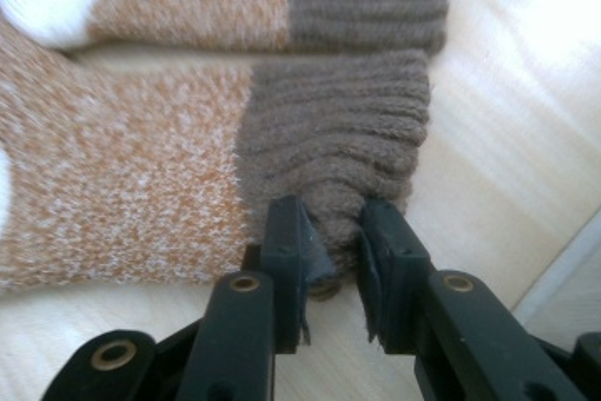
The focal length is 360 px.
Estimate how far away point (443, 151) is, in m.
0.144
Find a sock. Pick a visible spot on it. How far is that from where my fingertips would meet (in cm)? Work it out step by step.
Where the fingertips would meet: pixel (323, 221), depth ≈ 11.2 cm
Sock: pixel (206, 24), depth ≈ 13.9 cm
Ahead = object depth - fingertip depth = 13.9 - 11.2 = 2.7 cm
Right of the fingertips ≈ -4.3 cm
Down from the fingertips ≈ -7.4 cm
Straight-line distance = √(ahead² + right² + down²) = √(2.7² + (-4.3)² + (-7.4)²) = 9.0 cm
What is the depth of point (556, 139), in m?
0.145
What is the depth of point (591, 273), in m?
0.128
